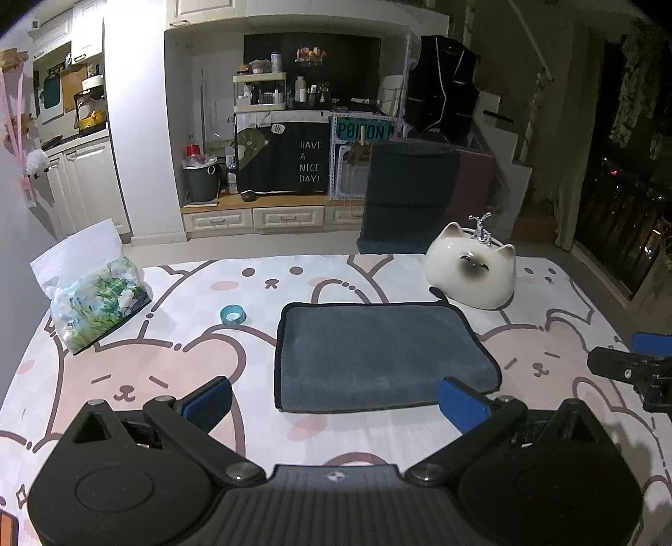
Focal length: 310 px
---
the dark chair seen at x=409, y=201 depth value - 117 cm
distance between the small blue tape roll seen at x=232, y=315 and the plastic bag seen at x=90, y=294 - 24 cm
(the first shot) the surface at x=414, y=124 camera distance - 164 cm
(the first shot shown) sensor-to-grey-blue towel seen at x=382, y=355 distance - 41 cm
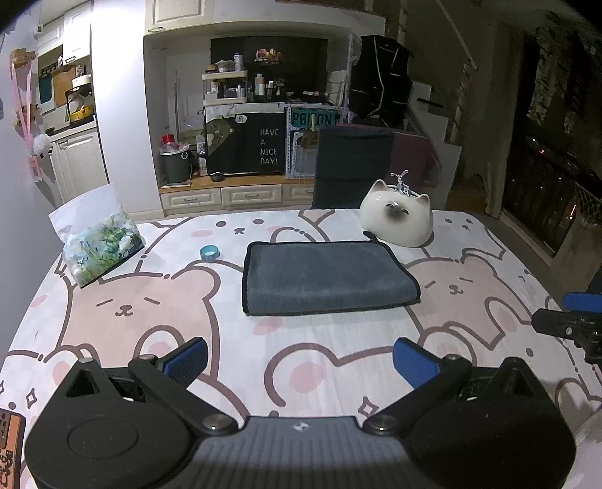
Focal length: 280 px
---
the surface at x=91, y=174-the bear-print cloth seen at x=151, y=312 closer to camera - the bear-print cloth seen at x=151, y=312
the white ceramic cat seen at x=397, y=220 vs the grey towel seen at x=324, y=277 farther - the white ceramic cat
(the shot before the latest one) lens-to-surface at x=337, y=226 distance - 211 cm
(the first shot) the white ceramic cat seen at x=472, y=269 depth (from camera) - 48 cm
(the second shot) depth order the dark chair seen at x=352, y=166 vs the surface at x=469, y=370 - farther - the dark chair seen at x=352, y=166
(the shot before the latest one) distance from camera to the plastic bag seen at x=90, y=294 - 38 cm
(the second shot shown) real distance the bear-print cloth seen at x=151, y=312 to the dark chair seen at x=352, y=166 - 111 cm
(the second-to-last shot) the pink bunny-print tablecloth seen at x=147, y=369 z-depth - 38 cm
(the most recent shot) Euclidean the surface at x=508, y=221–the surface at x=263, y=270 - 297 cm
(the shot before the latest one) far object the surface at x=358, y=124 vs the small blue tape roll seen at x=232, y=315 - the surface at x=358, y=124
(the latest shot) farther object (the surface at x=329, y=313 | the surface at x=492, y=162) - the surface at x=492, y=162
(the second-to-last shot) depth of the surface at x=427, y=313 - 48 cm
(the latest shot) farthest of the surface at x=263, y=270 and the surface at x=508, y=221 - the surface at x=508, y=221
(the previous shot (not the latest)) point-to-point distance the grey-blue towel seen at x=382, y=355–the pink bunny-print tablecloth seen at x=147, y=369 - 33 cm
